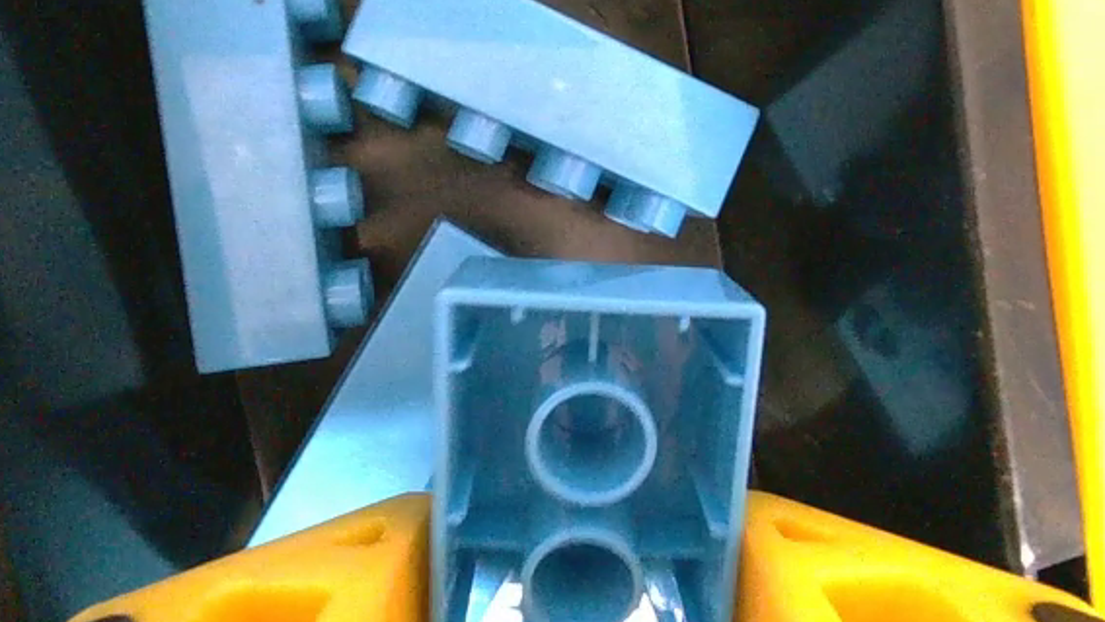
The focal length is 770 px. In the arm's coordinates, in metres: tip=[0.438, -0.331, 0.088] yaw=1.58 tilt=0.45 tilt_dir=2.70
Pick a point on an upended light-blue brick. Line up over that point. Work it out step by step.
Upended light-blue brick: at (595, 369)
Where the gripper would land: (579, 533)
Error right in the image ≈ -0.001 m
Error up in the image ≈ 0.022 m
Image right, in the arm's axes = (cos(yaw), sin(yaw)) = (cos(1.58), sin(1.58)) = (-0.009, 1.000)
Image up, in the arm's axes = (-sin(yaw), cos(yaw)) = (-1.000, -0.009)
Move = error right × image right + error up × image up = -0.001 × (-0.009, 1.000) + 0.022 × (-1.000, -0.009) = (-0.022, -0.001) m
Goal = tip + move = (0.438, -0.331) + (-0.022, -0.001) = (0.416, -0.332) m
Length of the move = √((-0.022)² + (-0.001)²) = 0.022 m
Already lined up (within 0.02 m)? 0.022 ≥ 0.02, so no
